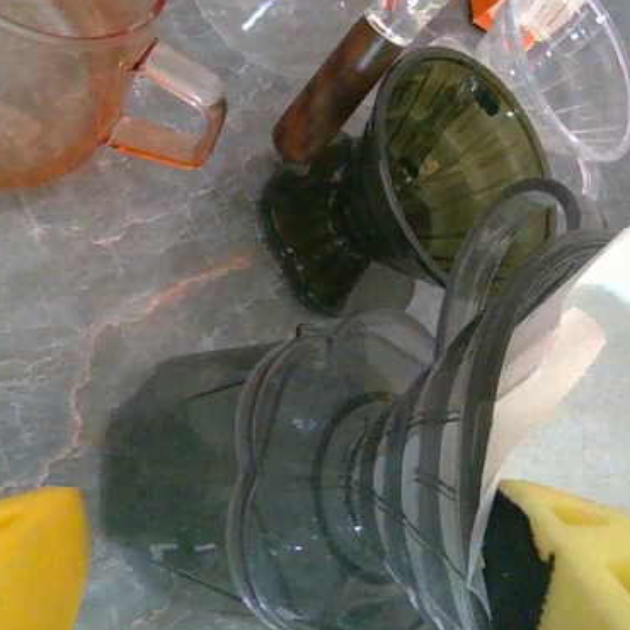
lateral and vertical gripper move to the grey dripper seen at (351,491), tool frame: 1.7cm to the right / 5.0cm down.
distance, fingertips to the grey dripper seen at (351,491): 7.7cm.
